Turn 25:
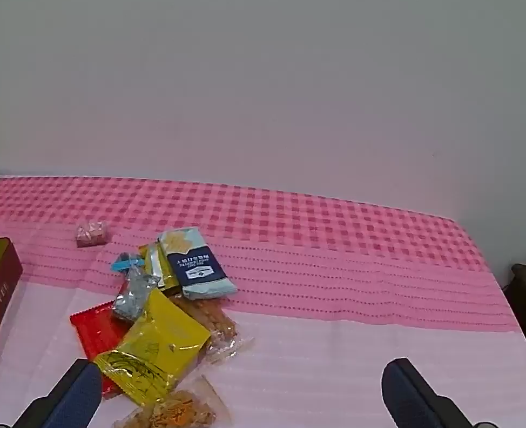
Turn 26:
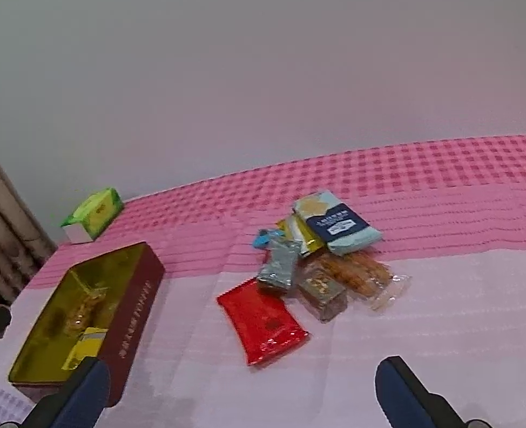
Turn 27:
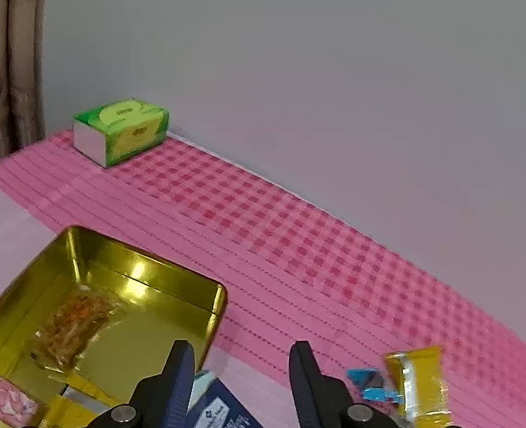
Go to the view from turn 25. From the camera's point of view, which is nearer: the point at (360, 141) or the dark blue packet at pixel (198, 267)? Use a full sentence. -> In the depth comparison of the point at (360, 141) and the dark blue packet at pixel (198, 267), the closer one is the dark blue packet at pixel (198, 267).
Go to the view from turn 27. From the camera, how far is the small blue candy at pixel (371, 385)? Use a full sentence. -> Seen from the camera, the small blue candy at pixel (371, 385) lies at a depth of 27.6cm.
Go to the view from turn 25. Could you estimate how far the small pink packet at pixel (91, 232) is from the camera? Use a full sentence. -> Judging by eye, the small pink packet at pixel (91, 232) is 42.9cm from the camera.
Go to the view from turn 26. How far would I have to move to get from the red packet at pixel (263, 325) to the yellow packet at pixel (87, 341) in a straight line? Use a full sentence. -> In the real scene, the red packet at pixel (263, 325) and the yellow packet at pixel (87, 341) are separated by 23.5cm, point to point.
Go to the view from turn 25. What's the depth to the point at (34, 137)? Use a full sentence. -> The point at (34, 137) has a depth from the camera of 56.6cm.
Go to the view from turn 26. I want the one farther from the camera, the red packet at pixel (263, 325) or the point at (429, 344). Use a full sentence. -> Between the red packet at pixel (263, 325) and the point at (429, 344), the object deeper in the scene is the red packet at pixel (263, 325).
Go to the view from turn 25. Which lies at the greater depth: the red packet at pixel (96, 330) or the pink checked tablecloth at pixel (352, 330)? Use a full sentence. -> Checking the red packet at pixel (96, 330) against the pink checked tablecloth at pixel (352, 330), the farther from the camera turns out to be the pink checked tablecloth.
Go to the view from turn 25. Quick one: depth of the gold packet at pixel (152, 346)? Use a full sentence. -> The camera depth at the gold packet at pixel (152, 346) is 27.0cm.
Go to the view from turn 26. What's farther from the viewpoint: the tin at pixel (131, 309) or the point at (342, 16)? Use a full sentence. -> Of the tin at pixel (131, 309) and the point at (342, 16), the one sitting further away is the point at (342, 16).
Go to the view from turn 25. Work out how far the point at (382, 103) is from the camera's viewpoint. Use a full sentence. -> Along the camera's viewing axis, the point at (382, 103) is 52.5cm out.
